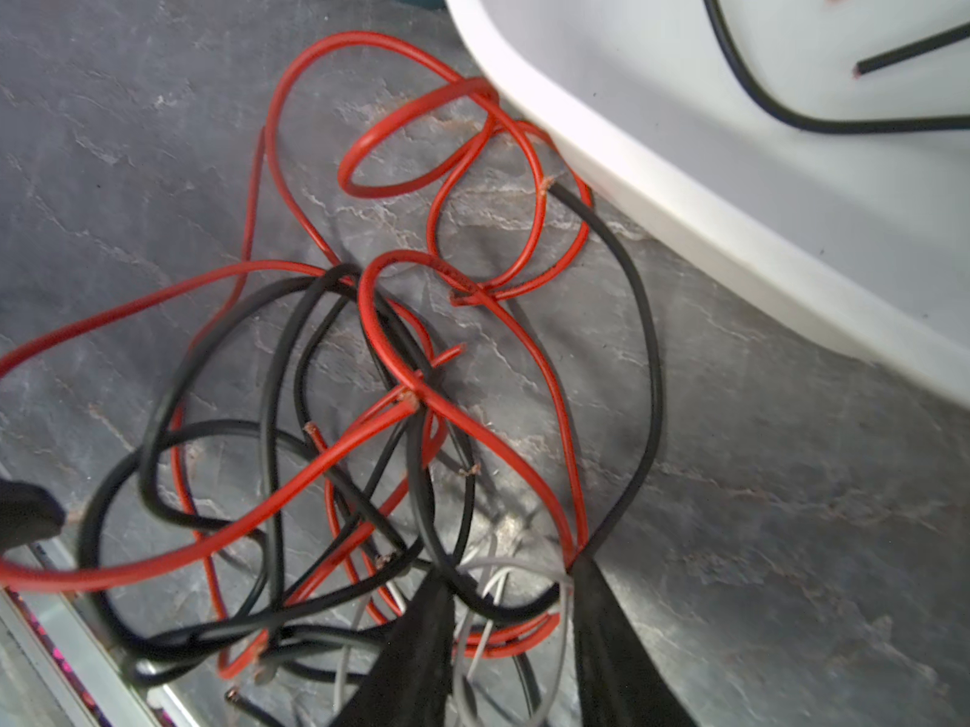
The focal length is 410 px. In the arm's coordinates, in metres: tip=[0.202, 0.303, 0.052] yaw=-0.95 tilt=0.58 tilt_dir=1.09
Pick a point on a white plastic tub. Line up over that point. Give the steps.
White plastic tub: at (907, 246)
Spot straight below the gripper: (544, 518)
Error right in the picture ≈ 0.099 m
Error up in the picture ≈ 0.076 m
Picture right, in the arm's axes = (cos(yaw), sin(yaw)) = (cos(-0.95), sin(-0.95)) = (0.582, -0.813)
Picture up, in the arm's axes = (-sin(yaw), cos(yaw)) = (0.813, 0.582)
Move = error right · picture right + error up · picture up = 0.099 · (0.582, -0.813) + 0.076 · (0.813, 0.582) = (0.119, -0.036) m
Target = tip + move = (0.202, 0.303) + (0.119, -0.036) = (0.321, 0.267) m
Length of the move = √(0.119² + (-0.036)²) = 0.124 m
Lined up to begin with (within 0.02 m)? 0.124 ≥ 0.02, so no
